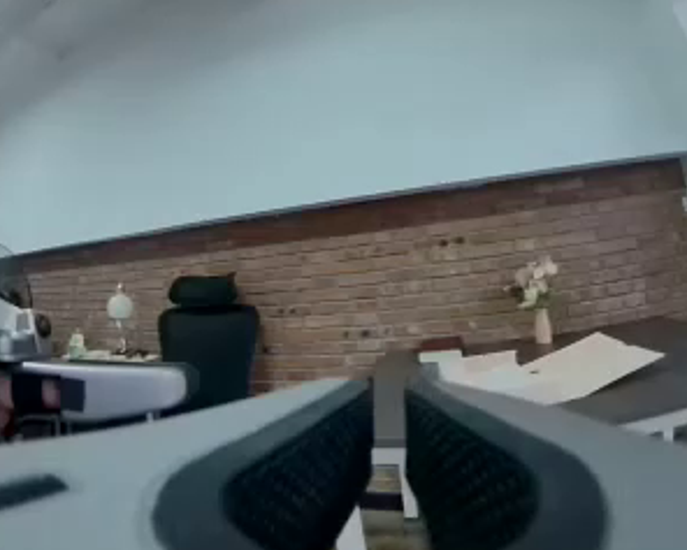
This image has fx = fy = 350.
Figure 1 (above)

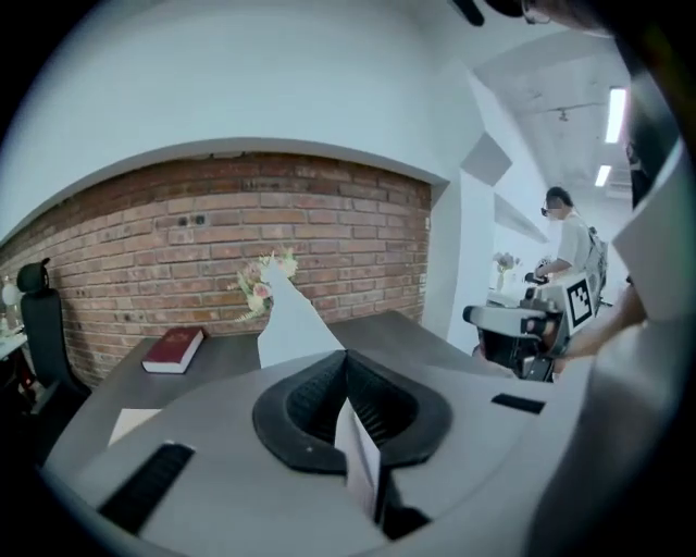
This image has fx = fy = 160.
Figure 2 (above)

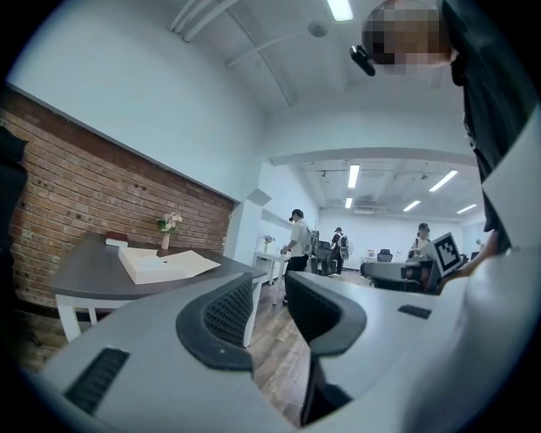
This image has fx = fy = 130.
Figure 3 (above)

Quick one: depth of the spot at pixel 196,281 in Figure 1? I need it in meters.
about 1.64 m

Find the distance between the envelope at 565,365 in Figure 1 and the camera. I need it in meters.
about 0.87 m

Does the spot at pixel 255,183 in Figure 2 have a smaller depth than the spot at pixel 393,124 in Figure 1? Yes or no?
yes

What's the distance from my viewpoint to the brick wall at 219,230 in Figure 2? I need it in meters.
about 0.50 m

